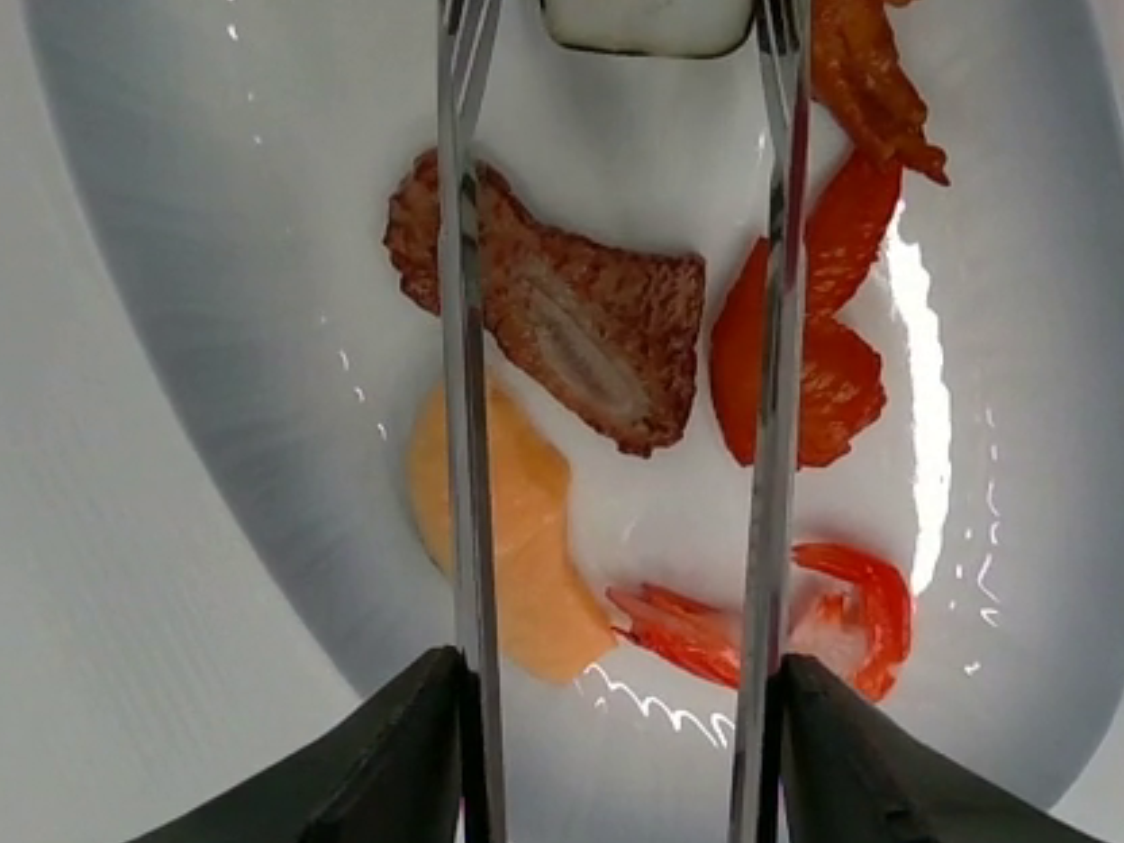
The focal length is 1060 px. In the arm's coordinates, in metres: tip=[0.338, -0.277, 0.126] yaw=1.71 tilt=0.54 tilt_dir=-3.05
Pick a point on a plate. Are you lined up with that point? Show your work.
Plate: pixel (233, 44)
Where the gripper would land: (620, 484)
Offset right in the picture ≈ -0.079 m
Offset up in the picture ≈ 0.093 m
Picture right, in the arm's axes = (cos(yaw), sin(yaw)) = (cos(1.71), sin(1.71)) = (-0.139, 0.990)
Picture up, in the arm's axes = (-sin(yaw), cos(yaw)) = (-0.990, -0.139)
Move = offset right · picture right + offset up · picture up = -0.079 · (-0.139, 0.990) + 0.093 · (-0.990, -0.139) = (-0.081, -0.091) m
New position = tip + move = (0.338, -0.277) + (-0.081, -0.091) = (0.257, -0.368) m
Distance to move = √((-0.081)² + (-0.091)²) = 0.122 m
Lined up (within 0.02 m)? 0.122 ≥ 0.02, so no
